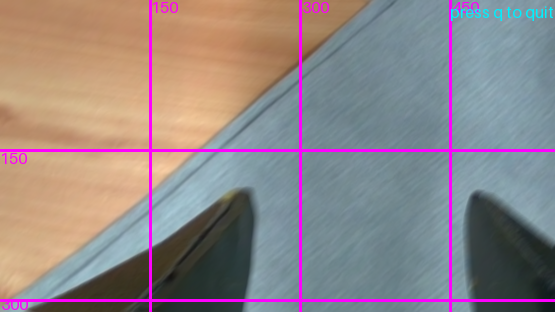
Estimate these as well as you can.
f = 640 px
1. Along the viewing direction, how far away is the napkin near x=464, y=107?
36.4 cm
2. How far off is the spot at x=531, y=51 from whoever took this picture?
36.5 cm
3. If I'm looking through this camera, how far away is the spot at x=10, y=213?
34.9 cm
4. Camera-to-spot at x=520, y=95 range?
36.5 cm
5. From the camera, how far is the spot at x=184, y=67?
35.3 cm
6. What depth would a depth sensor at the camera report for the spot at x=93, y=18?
34.9 cm
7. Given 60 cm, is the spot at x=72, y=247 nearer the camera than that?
yes
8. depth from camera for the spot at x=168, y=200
35.3 cm
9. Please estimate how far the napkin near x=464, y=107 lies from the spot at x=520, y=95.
3.6 cm
